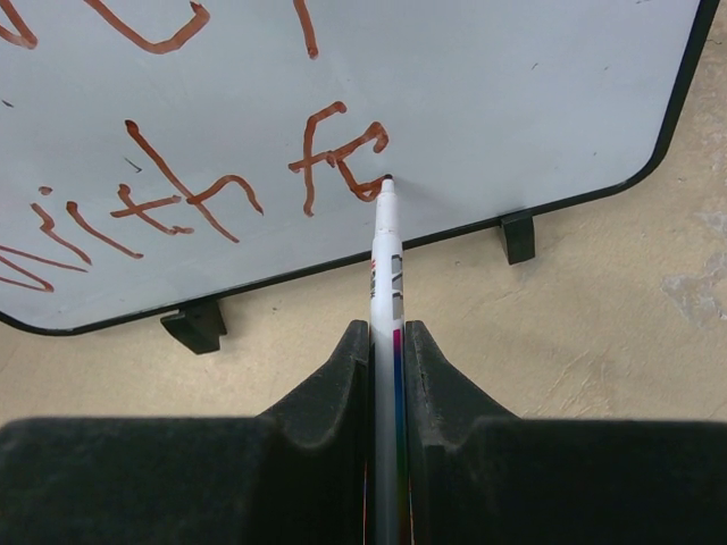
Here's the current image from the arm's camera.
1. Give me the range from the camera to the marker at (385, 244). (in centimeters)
The depth is 15 centimeters.
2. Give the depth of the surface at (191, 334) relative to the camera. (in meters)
Roughly 0.24 meters from the viewpoint.
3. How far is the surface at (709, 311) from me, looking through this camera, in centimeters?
Roughly 23 centimeters.
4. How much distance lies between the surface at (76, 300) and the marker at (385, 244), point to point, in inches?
Around 6 inches.
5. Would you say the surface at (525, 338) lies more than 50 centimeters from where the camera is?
No
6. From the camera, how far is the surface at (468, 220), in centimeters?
The depth is 22 centimeters.
